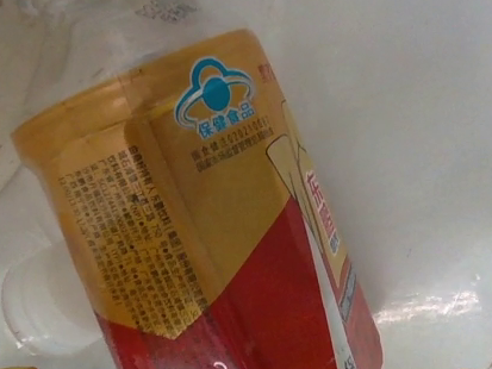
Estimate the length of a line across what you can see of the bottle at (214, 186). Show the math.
Physical size ≈ 5.1 cm
Opposite edges: (70, 250), (304, 147)
Size in the image = √((304 - 70)² + (250 - 147)²) = 256 px
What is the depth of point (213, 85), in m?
0.082
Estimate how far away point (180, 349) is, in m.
0.089
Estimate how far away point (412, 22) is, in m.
0.108
